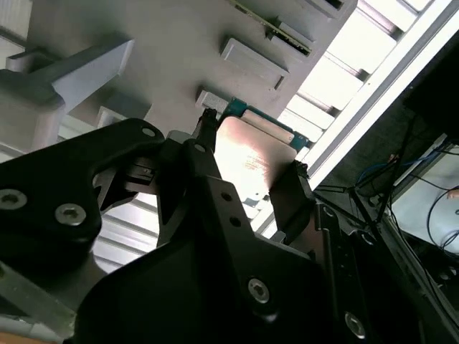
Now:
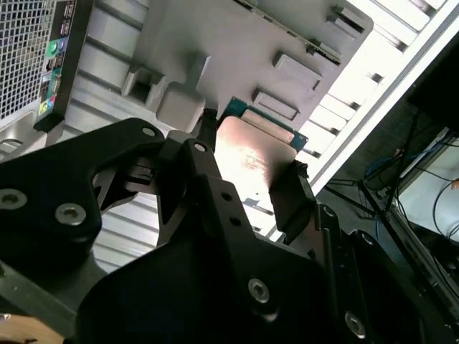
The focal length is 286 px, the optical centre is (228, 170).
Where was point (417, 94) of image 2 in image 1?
[414, 96]
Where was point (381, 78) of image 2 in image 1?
[369, 75]
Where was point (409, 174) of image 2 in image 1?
[403, 182]
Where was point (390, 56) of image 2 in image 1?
[380, 48]
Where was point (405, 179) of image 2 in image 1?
[399, 187]
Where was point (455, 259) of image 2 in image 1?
[448, 270]
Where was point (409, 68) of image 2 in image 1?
[405, 63]
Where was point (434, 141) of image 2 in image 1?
[430, 148]
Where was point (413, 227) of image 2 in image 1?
[405, 237]
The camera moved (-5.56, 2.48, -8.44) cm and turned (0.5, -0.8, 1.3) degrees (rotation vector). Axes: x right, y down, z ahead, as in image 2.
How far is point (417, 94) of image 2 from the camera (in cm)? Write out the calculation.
Same point in image 1: (414, 96)
Lens distortion: small
Corrected for the turn = (414, 96) rotated by (-0.5, 0.8, -1.3) degrees = (418, 94)
Shift in x = 418 - 417 = 1 px, too small to triangulate
Estimated depth ≈ 117.9 cm
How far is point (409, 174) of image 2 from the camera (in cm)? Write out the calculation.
Same point in image 1: (403, 182)
Lens distortion: small
Corrected for the turn = (403, 182) rotated by (-0.5, 0.8, -1.3) degrees = (409, 181)
Shift in y = 181 - 174 = 7 px, too small to triangulate
Estimated depth ≈ 125.1 cm
